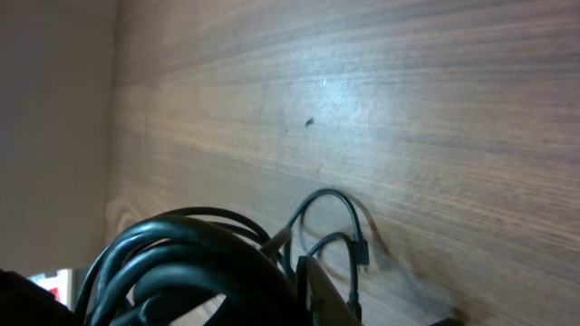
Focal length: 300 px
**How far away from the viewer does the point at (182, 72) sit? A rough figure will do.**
Depth: 0.52 m.

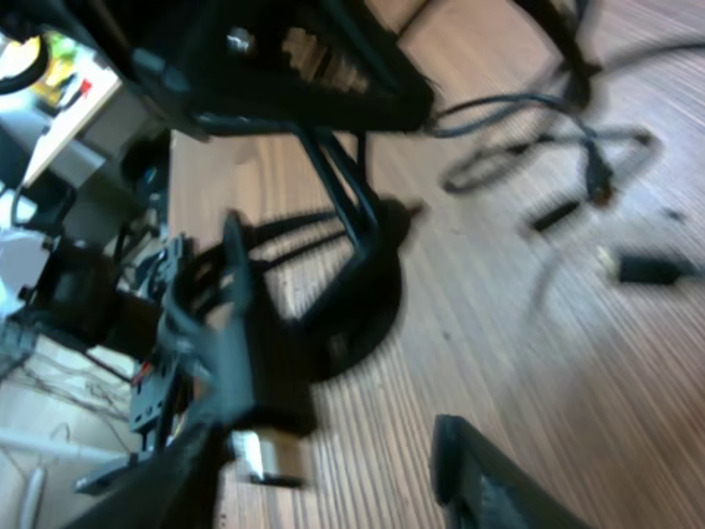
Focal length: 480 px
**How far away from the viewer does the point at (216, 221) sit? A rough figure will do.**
Depth: 0.59 m.

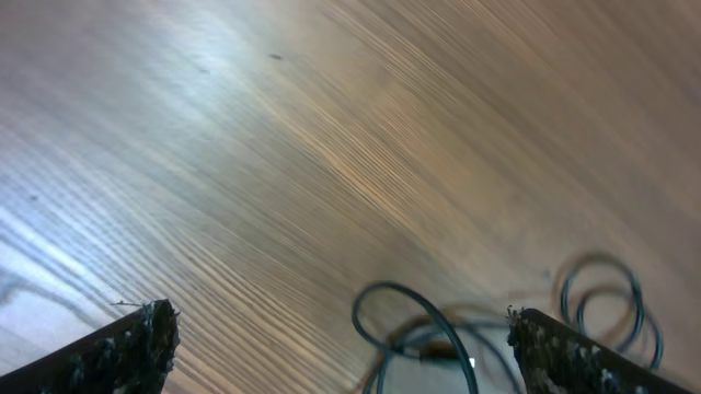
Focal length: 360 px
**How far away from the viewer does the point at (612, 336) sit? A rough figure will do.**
Depth: 0.37 m.

